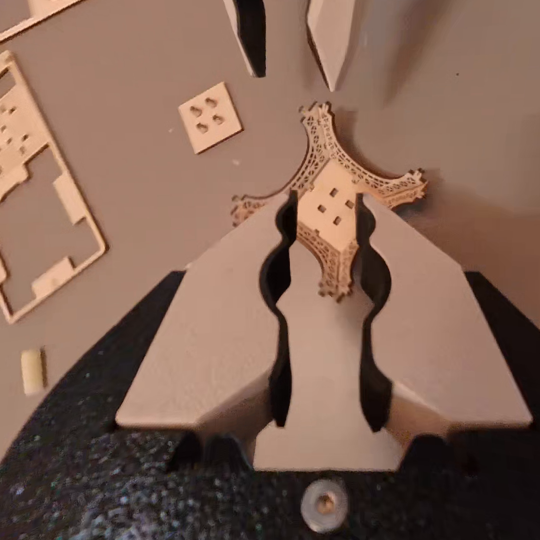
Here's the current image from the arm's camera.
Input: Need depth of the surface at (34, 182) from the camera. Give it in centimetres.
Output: ~28.7 centimeters
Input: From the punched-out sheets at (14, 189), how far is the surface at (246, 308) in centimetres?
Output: ~27.3 centimeters
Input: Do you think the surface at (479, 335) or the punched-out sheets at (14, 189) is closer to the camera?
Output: the surface at (479, 335)
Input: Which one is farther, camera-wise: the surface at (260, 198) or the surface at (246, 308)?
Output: the surface at (260, 198)
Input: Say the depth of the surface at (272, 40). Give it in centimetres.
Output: ~21.8 centimeters
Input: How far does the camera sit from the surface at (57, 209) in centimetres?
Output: ~27.9 centimeters
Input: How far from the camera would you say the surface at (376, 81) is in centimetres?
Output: ~19.5 centimeters
